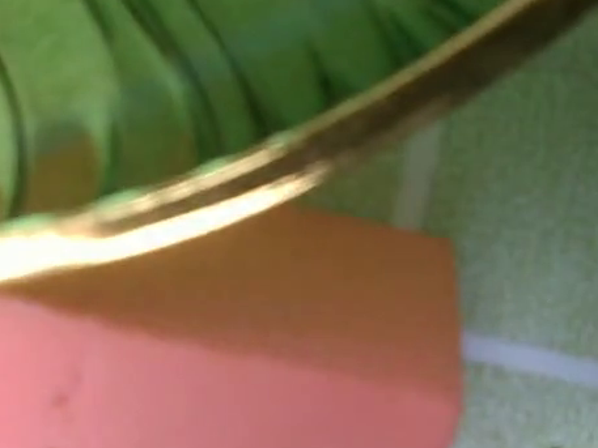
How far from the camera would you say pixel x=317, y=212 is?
10.5 cm
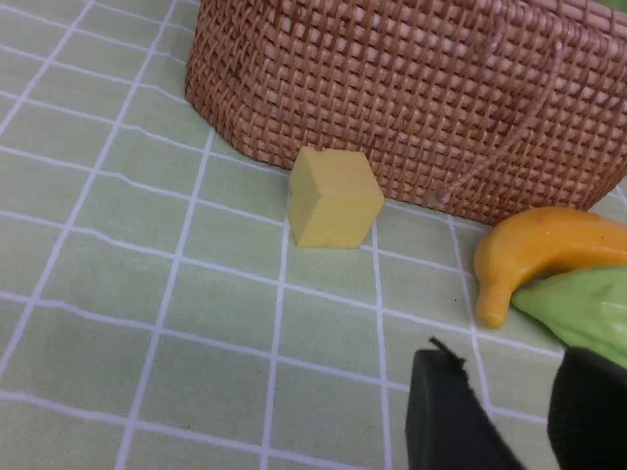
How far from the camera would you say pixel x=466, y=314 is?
30.1 cm
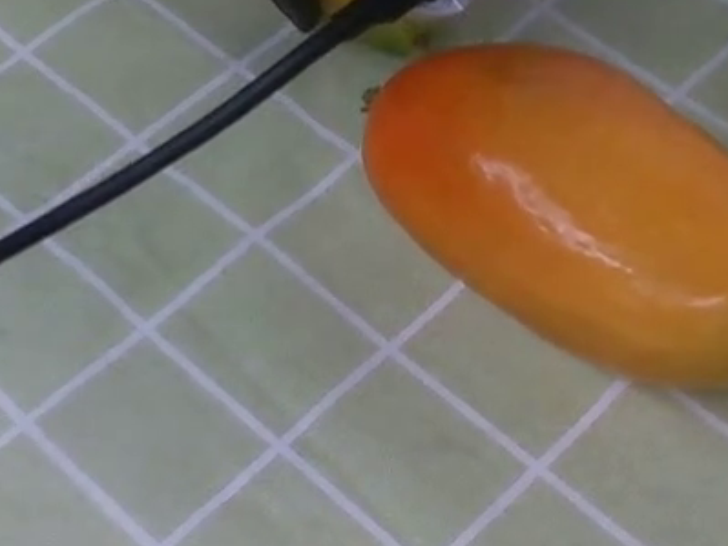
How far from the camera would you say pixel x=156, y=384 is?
40.9 cm
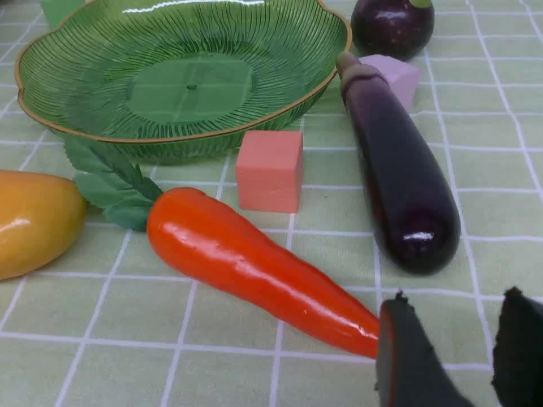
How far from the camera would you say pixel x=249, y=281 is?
24.3 cm
